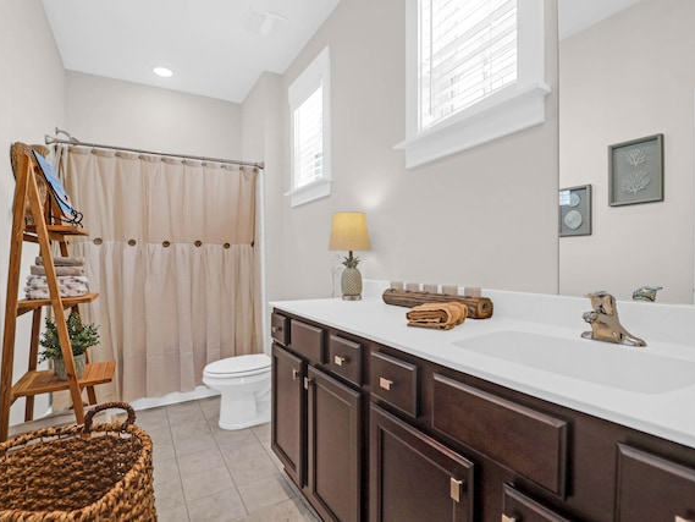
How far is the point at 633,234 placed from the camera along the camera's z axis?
1.02 meters

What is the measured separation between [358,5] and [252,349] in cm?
265

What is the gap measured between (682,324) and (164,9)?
312 cm

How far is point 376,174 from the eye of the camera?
207 cm

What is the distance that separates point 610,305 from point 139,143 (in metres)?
3.80

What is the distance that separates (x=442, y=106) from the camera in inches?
64.8

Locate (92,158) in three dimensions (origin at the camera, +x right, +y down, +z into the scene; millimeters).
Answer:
(-1845, -742, 2727)

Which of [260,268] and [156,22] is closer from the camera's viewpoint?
[156,22]

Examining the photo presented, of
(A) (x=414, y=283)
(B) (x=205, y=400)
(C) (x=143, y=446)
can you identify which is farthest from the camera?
(B) (x=205, y=400)

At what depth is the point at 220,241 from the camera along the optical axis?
3147 mm

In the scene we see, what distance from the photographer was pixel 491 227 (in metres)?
1.42

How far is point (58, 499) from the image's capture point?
1183 millimetres

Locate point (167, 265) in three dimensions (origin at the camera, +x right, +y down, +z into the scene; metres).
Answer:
(-1.41, 0.04, 2.95)

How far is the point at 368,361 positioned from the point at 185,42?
2.84 metres

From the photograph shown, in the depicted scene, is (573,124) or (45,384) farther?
(45,384)

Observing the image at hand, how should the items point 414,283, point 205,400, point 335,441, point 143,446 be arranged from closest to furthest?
point 143,446
point 335,441
point 414,283
point 205,400

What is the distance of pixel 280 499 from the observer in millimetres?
1758

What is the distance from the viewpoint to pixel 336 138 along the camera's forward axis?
96.5 inches

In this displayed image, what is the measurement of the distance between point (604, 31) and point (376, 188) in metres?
1.20

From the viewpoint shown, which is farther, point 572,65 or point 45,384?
point 45,384

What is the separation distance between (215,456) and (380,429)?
1.49 m

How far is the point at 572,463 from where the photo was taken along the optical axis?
1.99ft

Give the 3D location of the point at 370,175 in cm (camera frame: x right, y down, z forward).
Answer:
(13, -49, 212)
